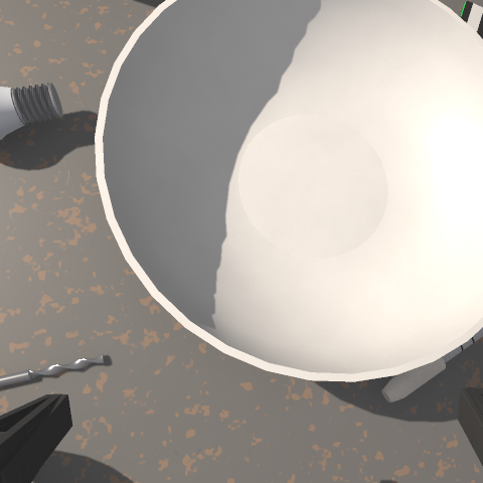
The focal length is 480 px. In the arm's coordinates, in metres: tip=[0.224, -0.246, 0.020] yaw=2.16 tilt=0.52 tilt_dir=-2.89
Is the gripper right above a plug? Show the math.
Plug: at (424, 373)
Going straight down, the gripper lands at: (240, 386)
Gap right in the picture ≈ 0.087 m
Gap up in the picture ≈ 0.004 m
Picture right, in the arm's axes = (cos(yaw), sin(yaw)) = (cos(2.16), sin(2.16)) = (-0.556, 0.831)
Picture up, in the arm's axes = (-sin(yaw), cos(yaw)) = (-0.831, -0.556)
Move = gap right * picture right + gap up * picture up = 0.087 * (-0.556, 0.831) + 0.004 * (-0.831, -0.556) = (-0.052, 0.070) m
New position = tip + move = (0.224, -0.246) + (-0.052, 0.070) = (0.172, -0.176) m
Length of the move = sqrt((-0.052)^2 + 0.070^2) = 0.087 m
Lined up (within 0.02 m)? 0.087 >= 0.02, so no
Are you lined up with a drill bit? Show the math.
Drill bit: at (29, 374)
Going straight down, the gripper lands at: (240, 386)
Gap right in the picture ≈ -0.091 m
Gap up in the picture ≈ 0.008 m
Picture right, in the arm's axes = (cos(yaw), sin(yaw)) = (cos(2.16), sin(2.16)) = (-0.556, 0.831)
Picture up, in the arm's axes = (-sin(yaw), cos(yaw)) = (-0.831, -0.556)
Move = gap right * picture right + gap up * picture up = -0.091 * (-0.556, 0.831) + 0.008 * (-0.831, -0.556) = (0.044, -0.080) m
New position = tip + move = (0.224, -0.246) + (0.044, -0.080) = (0.268, -0.326) m
Length of the move = sqrt(0.044^2 + (-0.080)^2) = 0.091 m
Lined up (within 0.02 m)? 0.091 >= 0.02, so no
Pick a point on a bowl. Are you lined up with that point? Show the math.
Bowl: at (319, 179)
Going straight down, the gripper lands at: (240, 386)
Gap right in the picture ≈ 0.040 m
Gap up in the picture ≈ 0.105 m
Picture right, in the arm's axes = (cos(yaw), sin(yaw)) = (cos(2.16), sin(2.16)) = (-0.556, 0.831)
Picture up, in the arm's axes = (-sin(yaw), cos(yaw)) = (-0.831, -0.556)
Move = gap right * picture right + gap up * picture up = 0.040 * (-0.556, 0.831) + 0.105 * (-0.831, -0.556) = (-0.109, -0.025) m
New position = tip + move = (0.224, -0.246) + (-0.109, -0.025) = (0.115, -0.271) m
Length of the move = sqrt((-0.109)^2 + (-0.025)^2) = 0.112 m
Lined up (within 0.02 m)? 0.112 >= 0.02, so no
